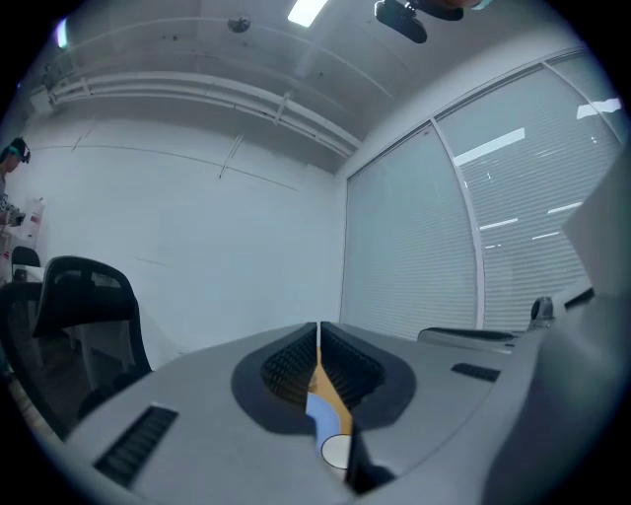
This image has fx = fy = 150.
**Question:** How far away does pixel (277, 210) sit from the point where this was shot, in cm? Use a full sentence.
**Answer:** Measured from the camera, pixel (277, 210) is 144.6 centimeters away.

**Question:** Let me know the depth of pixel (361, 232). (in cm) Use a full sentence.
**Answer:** The distance from the camera to pixel (361, 232) is 130.2 centimeters.

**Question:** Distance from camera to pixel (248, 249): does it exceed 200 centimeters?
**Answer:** Nope

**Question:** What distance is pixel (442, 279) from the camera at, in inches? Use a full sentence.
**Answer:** Seen from the camera, pixel (442, 279) lies at a depth of 25.8 inches.

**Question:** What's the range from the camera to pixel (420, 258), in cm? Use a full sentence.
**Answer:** The z-distance from the camera to pixel (420, 258) is 79.7 centimeters.

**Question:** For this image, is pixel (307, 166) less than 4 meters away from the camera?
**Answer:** Yep

